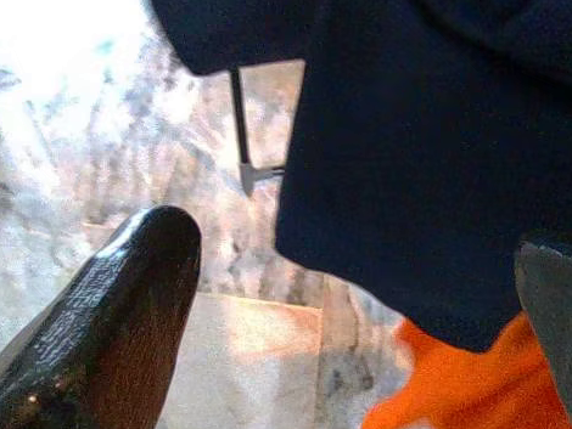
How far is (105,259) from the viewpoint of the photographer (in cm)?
7.8

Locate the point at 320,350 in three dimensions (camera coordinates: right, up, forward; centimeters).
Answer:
(5.4, -20.9, 75.2)

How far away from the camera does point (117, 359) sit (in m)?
0.065

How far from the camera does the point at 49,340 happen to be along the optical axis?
0.062 meters

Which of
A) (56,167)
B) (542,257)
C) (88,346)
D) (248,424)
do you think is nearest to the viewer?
(88,346)

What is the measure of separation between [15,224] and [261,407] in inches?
19.66

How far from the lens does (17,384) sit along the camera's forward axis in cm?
5.8

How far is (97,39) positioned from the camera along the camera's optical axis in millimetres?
1079

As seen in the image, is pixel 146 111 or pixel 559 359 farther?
pixel 146 111

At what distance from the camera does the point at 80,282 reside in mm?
72

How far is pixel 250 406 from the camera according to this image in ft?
2.312

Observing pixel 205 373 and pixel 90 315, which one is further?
pixel 205 373

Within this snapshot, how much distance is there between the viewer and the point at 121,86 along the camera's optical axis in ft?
3.313

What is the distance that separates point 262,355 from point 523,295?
682 millimetres

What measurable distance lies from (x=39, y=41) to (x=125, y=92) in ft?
0.778

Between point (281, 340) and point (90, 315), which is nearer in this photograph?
point (90, 315)

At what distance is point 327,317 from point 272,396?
0.148 metres

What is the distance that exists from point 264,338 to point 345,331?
12.6 centimetres

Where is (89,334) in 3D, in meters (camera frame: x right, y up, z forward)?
(-0.024, -0.015, 0.063)

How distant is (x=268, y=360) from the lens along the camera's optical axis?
740 mm

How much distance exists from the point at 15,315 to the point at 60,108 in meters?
0.409

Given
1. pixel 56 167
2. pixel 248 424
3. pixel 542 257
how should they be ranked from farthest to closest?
pixel 56 167
pixel 248 424
pixel 542 257

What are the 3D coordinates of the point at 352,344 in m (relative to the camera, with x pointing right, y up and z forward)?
(0.104, -0.203, 0.759)
